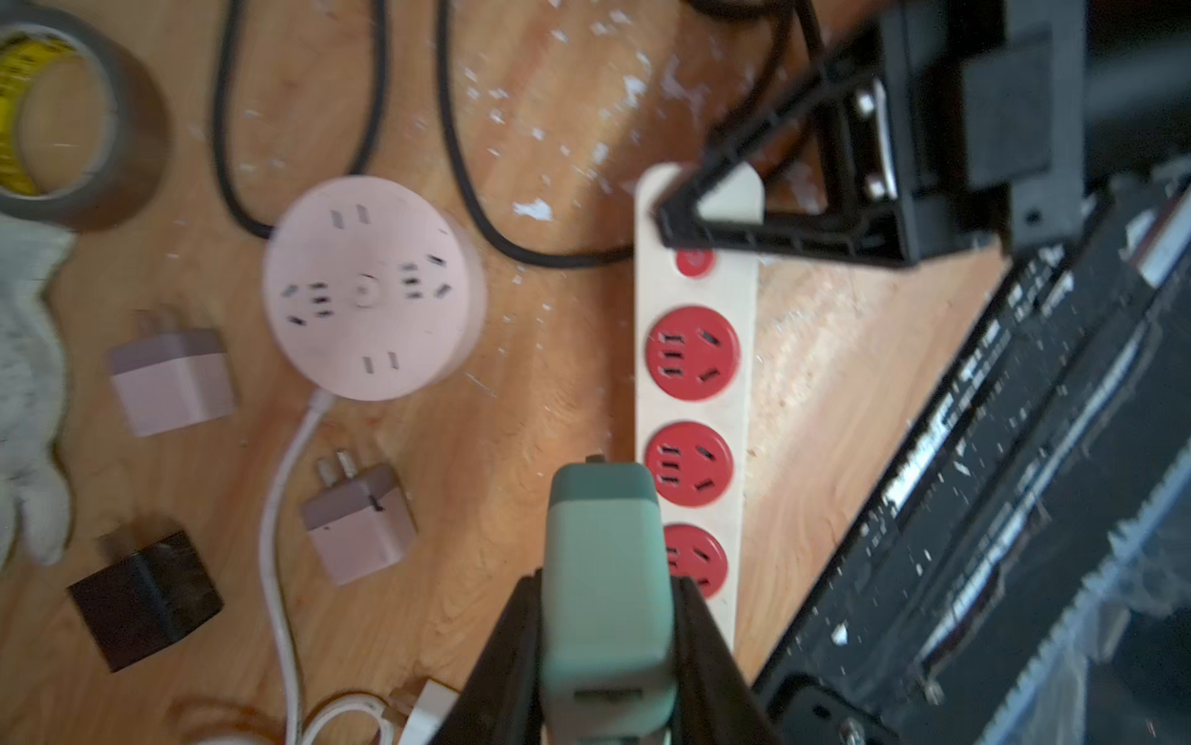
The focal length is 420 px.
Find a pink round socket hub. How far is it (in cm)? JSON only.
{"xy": [374, 290], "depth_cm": 19.8}
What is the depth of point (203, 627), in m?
0.248
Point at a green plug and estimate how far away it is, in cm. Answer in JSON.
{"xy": [603, 517], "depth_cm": 8.7}
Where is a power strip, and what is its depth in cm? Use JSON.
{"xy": [693, 352], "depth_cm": 16.6}
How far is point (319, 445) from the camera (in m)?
0.237
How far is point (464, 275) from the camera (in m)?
0.197
